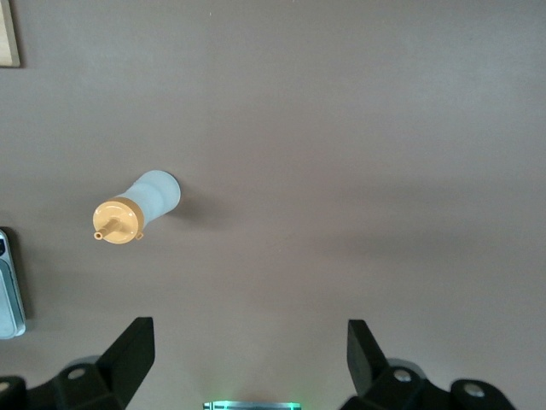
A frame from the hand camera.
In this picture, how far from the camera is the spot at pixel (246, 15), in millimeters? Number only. 463
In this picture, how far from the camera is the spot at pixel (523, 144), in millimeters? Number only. 514
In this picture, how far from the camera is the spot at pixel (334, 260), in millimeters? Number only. 567
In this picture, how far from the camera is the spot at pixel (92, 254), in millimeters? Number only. 564
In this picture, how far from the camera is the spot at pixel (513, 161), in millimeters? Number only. 521
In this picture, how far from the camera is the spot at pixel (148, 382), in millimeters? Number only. 639
